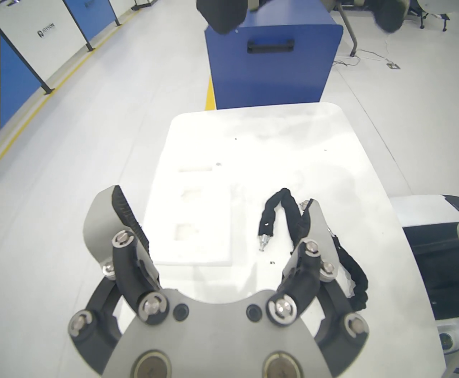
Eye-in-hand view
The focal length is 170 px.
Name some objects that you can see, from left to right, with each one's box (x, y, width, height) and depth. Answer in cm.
1. white foam tray: [143, 161, 88, 105]; 38.7 cm
2. blue cabinet: [205, 0, 138, 109]; 49.6 cm

